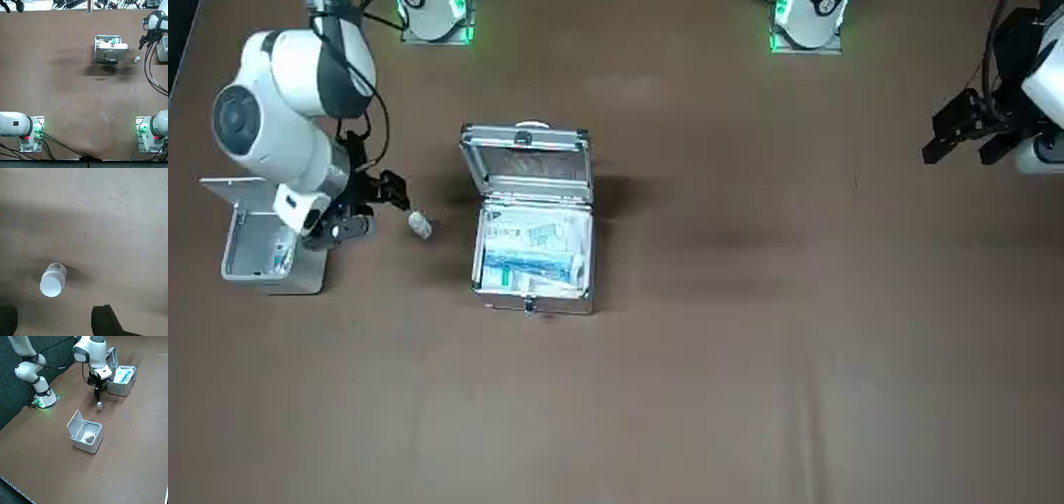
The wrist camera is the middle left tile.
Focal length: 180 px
Estimate the distance between the camera and the small white medicine bottle at (53, 279). Report lengths in inches. No need to be exact.
10

Please check if the small white medicine bottle at (53, 279)'s width goes beyond 2 inches. (Y/N)
N.

